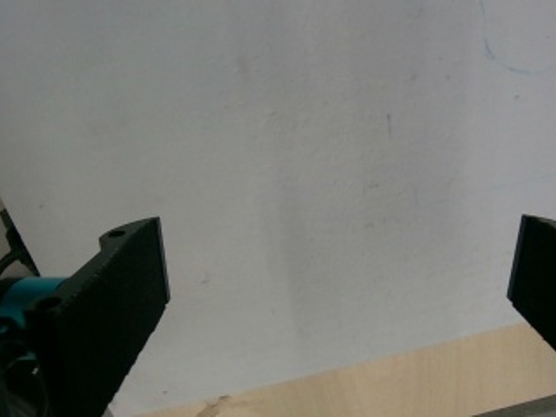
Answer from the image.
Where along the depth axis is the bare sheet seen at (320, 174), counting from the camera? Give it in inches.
9.4 in
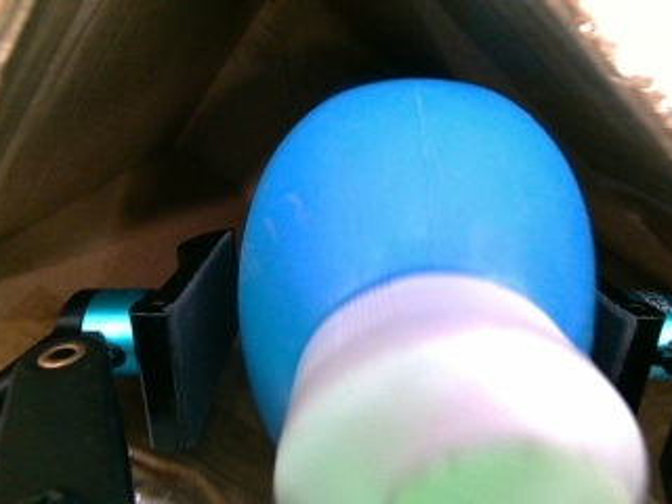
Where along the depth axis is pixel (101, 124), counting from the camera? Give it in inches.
4.1 in
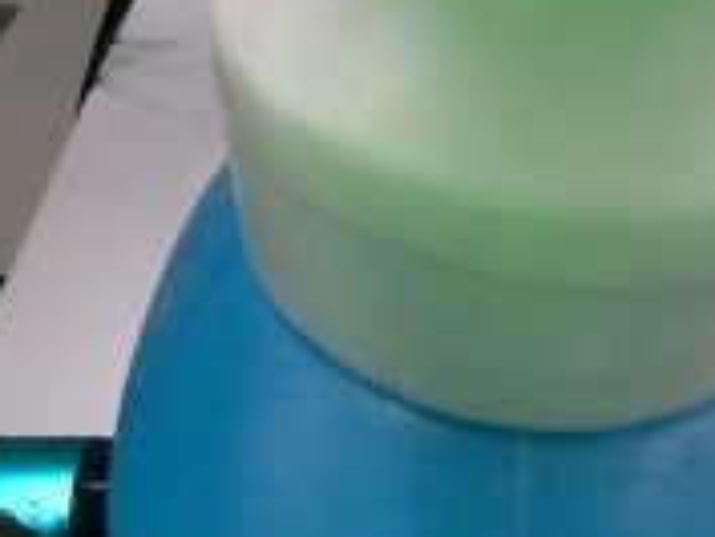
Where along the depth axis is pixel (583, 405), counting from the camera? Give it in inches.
2.4 in
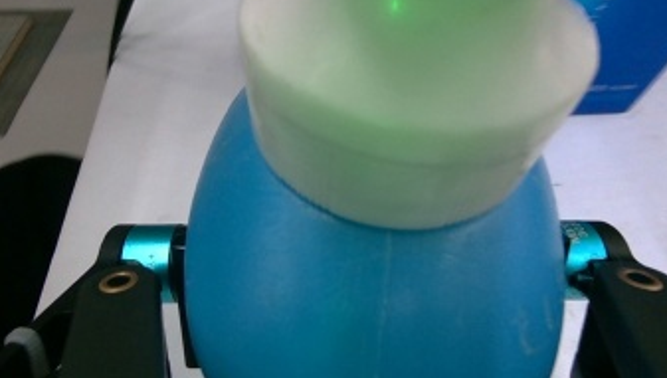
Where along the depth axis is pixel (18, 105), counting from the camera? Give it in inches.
47.2 in
